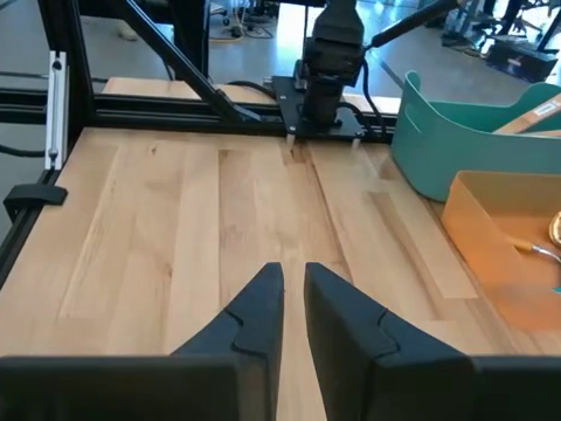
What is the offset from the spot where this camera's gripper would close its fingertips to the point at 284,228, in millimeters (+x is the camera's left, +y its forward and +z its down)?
(1, 333, 2)

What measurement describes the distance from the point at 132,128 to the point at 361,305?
1.816ft

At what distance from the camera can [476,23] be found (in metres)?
4.41

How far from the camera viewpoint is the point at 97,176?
1.524 ft

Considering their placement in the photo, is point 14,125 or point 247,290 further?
point 14,125

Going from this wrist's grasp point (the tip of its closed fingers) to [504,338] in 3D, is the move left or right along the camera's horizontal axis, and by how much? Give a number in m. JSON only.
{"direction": "right", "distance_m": 0.210}

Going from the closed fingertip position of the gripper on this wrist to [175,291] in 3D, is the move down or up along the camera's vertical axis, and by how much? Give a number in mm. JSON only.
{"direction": "down", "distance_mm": 58}

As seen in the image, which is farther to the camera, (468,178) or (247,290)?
(468,178)

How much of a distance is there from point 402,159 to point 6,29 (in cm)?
369.5

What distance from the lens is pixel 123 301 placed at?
0.34 meters

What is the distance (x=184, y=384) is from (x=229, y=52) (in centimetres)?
355.9

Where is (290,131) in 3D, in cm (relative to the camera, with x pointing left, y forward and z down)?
(-1.4, 57.1, -11.8)

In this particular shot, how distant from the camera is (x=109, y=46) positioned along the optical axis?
9.077 ft

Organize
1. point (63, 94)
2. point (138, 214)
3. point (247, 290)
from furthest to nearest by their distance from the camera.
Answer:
point (63, 94), point (138, 214), point (247, 290)

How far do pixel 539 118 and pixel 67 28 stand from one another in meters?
0.65

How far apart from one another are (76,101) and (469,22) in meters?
5.03

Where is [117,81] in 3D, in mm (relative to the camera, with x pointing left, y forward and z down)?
(293, 666, -232)

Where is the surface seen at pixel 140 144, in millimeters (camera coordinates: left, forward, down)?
(199, 531, -94)

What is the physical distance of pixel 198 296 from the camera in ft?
1.16

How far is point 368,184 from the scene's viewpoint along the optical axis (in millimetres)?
536

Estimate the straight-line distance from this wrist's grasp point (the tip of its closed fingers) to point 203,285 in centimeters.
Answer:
27.3

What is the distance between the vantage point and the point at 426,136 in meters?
0.49

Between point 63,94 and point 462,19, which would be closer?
point 63,94

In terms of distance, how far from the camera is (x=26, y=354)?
289 millimetres

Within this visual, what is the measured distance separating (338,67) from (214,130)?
0.666 feet

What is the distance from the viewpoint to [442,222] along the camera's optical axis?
19.36 inches

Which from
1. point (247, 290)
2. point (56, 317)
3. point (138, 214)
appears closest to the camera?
point (247, 290)
